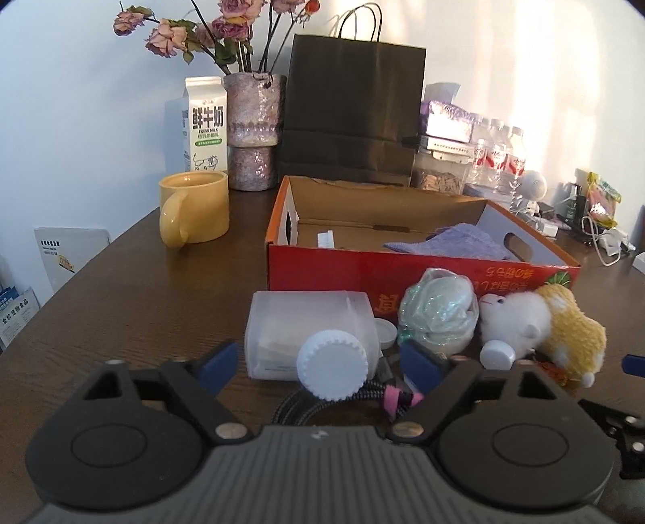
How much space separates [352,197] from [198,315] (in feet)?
0.900

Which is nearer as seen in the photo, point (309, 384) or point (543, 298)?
point (309, 384)

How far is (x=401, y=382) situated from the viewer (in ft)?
0.628

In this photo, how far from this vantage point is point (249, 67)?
1.486ft

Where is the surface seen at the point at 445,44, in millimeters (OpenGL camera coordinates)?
(287, 513, -500)

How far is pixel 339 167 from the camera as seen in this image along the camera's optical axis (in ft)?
1.819

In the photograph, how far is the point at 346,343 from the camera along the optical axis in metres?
0.158

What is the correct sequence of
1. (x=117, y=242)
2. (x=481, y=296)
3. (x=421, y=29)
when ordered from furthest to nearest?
(x=421, y=29)
(x=117, y=242)
(x=481, y=296)

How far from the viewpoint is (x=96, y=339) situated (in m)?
0.200

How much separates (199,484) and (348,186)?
0.411 m

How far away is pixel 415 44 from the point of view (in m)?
0.509

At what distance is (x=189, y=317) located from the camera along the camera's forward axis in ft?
0.801

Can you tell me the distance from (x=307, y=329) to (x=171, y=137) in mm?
669

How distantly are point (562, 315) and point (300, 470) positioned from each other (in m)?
0.256

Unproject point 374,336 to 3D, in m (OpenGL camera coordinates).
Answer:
(0.034, -0.043, -0.185)

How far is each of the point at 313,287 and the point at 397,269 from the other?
66 millimetres

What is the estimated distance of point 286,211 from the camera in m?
0.325

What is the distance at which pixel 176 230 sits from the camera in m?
0.306

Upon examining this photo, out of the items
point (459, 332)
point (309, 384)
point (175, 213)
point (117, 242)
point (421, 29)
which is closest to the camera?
point (309, 384)

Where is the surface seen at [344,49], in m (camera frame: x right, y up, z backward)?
(0.046, 0.408, -0.450)

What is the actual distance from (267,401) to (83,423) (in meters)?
0.143

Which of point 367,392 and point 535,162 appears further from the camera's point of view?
point 535,162

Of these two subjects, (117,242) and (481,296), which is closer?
(481,296)
